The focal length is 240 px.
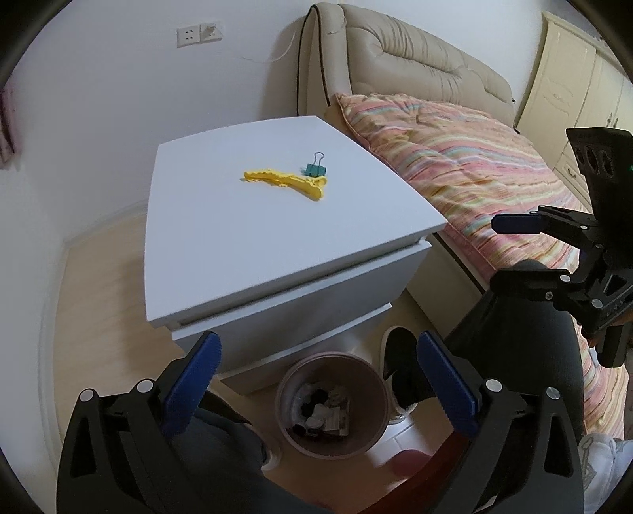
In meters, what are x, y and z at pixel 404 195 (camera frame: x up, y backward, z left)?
(0.097, -0.303, -0.114)

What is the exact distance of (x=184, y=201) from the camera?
0.254 meters

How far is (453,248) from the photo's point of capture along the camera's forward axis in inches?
18.65

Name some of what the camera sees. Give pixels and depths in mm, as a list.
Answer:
- yellow plastic clip (287, 183): 284 mm
- striped quilt (467, 159): 529 mm
- white nightstand (253, 221): 241 mm
- padded beige headboard (402, 66): 655 mm
- teal binder clip (317, 169): 301 mm
- round pinkish waste bin (332, 402): 529 mm

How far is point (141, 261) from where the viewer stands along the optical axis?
76.8 centimetres

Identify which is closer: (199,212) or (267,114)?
(199,212)

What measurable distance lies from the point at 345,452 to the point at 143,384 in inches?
17.24

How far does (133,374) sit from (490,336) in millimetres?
875

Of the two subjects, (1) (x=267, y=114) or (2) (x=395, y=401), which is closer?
(2) (x=395, y=401)

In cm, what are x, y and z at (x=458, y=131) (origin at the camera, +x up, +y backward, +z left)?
(43.0, -58.5, -43.6)

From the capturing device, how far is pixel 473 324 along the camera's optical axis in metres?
0.313

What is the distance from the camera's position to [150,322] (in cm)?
16.3

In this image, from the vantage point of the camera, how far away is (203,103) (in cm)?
71.7

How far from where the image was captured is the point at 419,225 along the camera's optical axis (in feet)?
0.880

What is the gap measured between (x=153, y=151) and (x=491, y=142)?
1330 mm

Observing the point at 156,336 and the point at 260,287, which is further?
the point at 156,336

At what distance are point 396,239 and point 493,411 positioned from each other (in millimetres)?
216

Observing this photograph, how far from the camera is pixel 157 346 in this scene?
1.956ft
